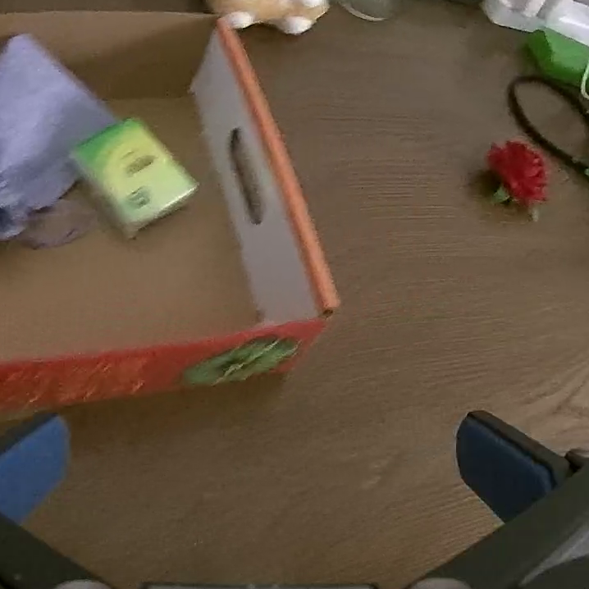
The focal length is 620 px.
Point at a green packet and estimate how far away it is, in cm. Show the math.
Location: (134, 176)
Opposite edges: (95, 197), (169, 151)
Span in the image = √((169 − 95)² + (197 − 151)²) = 87 px
Actual span ≈ 5.4 cm
Distance = focal length × actual span / span in the image = 620 × 5.4 / 87 = 38.5 cm
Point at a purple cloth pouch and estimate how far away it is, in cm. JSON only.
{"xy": [15, 135], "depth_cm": 32.2}
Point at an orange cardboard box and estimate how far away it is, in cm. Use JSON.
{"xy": [270, 160], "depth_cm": 33.0}
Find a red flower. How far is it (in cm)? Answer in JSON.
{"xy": [516, 172], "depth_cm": 46.4}
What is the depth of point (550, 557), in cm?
6.5
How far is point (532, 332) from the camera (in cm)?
41.0
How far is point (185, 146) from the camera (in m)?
0.41
